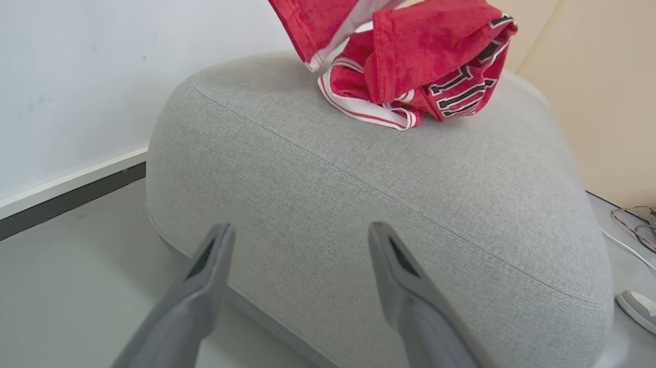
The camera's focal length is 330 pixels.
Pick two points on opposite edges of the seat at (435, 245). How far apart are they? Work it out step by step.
Actual size ≈ 54.3 cm
Edges: (149, 217), (609, 262)
Size in the image = √((609 - 149)² + (262 - 217)²) = 462 px
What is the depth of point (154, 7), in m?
0.542
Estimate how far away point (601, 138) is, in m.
1.231
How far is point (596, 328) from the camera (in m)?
0.285
